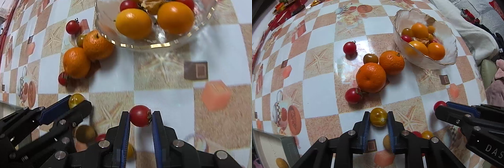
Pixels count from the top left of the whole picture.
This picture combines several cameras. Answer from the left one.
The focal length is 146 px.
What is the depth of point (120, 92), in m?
0.164
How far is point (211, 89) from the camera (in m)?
0.131
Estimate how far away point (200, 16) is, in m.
0.138
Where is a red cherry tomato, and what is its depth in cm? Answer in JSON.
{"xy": [140, 116], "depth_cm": 12.0}
